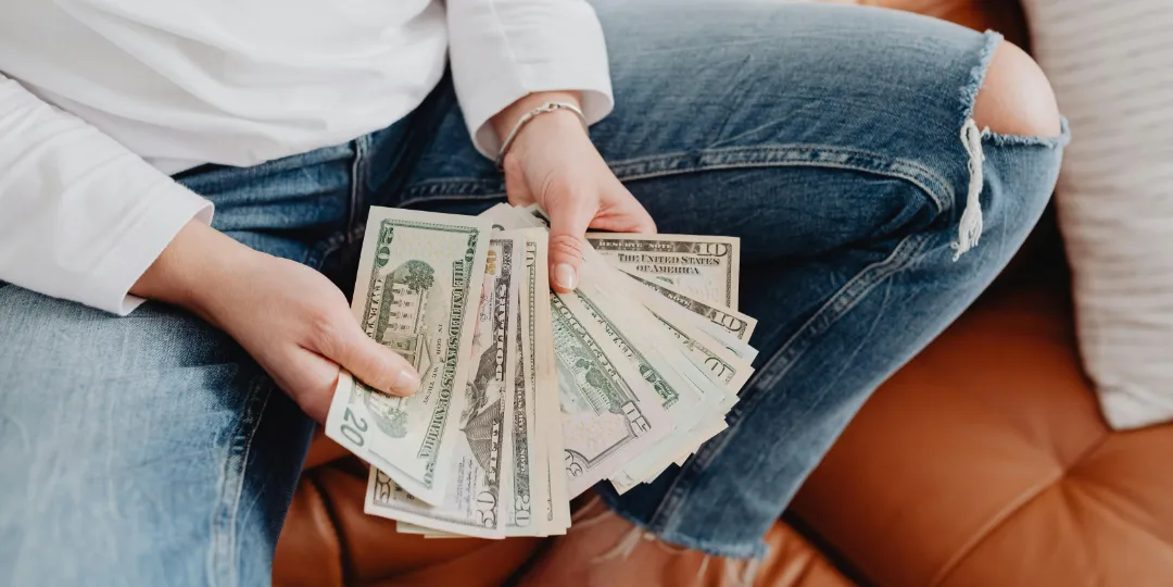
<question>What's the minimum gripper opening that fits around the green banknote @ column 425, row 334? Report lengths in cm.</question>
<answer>Somewhere near 5.9 cm.</answer>
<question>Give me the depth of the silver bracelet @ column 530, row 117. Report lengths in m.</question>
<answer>That's 0.548 m.</answer>
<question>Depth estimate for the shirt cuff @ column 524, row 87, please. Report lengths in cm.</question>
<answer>The depth is 54.4 cm.</answer>
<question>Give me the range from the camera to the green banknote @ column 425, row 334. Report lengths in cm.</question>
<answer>Looks like 51.1 cm.</answer>
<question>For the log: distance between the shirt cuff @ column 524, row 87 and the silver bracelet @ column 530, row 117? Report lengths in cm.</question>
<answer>Around 1.8 cm, point to point.</answer>
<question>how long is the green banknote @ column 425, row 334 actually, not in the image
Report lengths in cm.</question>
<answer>close to 14.8 cm</answer>
